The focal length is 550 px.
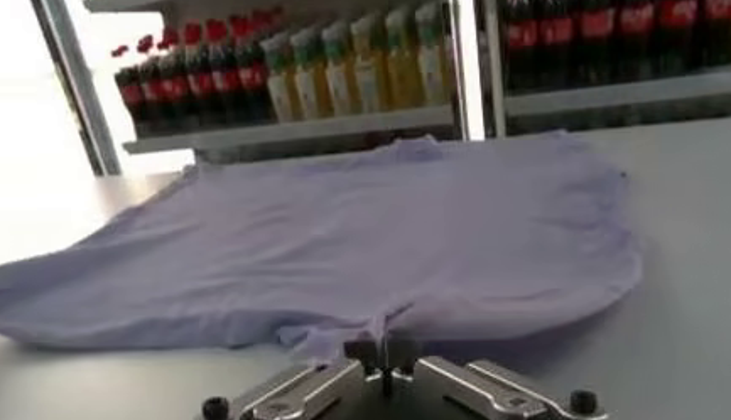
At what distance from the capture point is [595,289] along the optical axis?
0.350 metres

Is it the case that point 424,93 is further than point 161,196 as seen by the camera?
Yes

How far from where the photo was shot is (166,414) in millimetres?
326

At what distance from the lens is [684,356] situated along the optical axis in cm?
29.4

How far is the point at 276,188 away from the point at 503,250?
0.323 meters

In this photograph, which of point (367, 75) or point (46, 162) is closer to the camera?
point (367, 75)

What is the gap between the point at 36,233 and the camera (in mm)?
664

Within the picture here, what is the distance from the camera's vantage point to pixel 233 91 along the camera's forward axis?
1313 mm

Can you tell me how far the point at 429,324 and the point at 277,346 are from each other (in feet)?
0.356

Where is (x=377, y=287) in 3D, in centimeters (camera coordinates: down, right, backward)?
(5.7, 0.9, -40.5)

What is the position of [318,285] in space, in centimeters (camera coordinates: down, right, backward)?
(5.8, -3.6, -42.3)

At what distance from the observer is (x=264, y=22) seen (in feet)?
4.371

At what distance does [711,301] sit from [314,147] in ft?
4.143

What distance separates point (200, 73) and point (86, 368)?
104.6 centimetres

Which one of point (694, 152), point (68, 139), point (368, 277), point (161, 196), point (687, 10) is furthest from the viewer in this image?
point (68, 139)

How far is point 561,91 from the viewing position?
3.558ft

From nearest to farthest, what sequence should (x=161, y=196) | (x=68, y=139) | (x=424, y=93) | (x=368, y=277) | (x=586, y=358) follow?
(x=586, y=358) → (x=368, y=277) → (x=161, y=196) → (x=424, y=93) → (x=68, y=139)

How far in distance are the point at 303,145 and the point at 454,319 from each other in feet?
4.136

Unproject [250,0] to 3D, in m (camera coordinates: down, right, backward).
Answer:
(-0.577, -0.317, -1.538)

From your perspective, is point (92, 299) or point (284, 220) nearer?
point (92, 299)

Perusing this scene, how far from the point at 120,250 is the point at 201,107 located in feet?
2.870

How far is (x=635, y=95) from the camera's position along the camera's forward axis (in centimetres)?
104.9

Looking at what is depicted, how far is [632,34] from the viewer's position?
1035 millimetres
